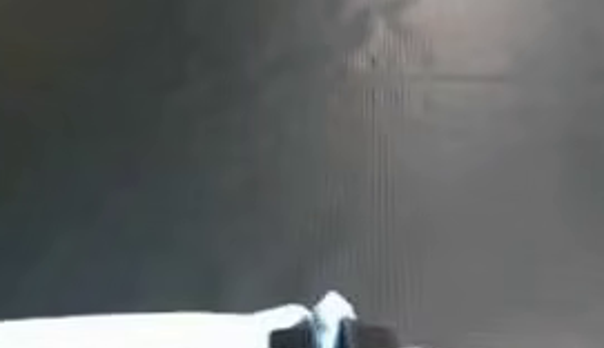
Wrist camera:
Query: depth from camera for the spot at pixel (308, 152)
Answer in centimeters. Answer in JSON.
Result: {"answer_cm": 31.7}
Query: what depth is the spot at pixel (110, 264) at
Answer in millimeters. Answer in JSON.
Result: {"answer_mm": 270}
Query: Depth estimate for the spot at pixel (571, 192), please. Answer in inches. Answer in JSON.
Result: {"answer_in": 11.7}
